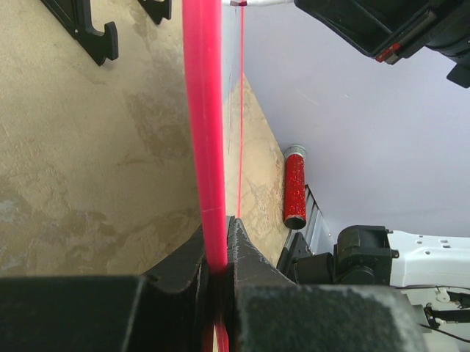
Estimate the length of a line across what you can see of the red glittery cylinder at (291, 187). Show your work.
Real size ≈ 3.8 cm
Edges: (285, 187), (304, 187)
Apparent size = 304 − 285 = 19 px
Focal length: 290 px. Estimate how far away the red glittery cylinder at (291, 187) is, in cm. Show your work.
Depth = focal length × real size / apparent size = 290 × 3.8 / 19 = 58.0 cm
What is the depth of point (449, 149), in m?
0.58
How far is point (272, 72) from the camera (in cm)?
62.7
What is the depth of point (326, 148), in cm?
65.9
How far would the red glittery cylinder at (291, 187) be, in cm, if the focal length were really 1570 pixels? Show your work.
Depth = focal length × real size / apparent size = 1570 × 3.8 / 19 = 314.0 cm
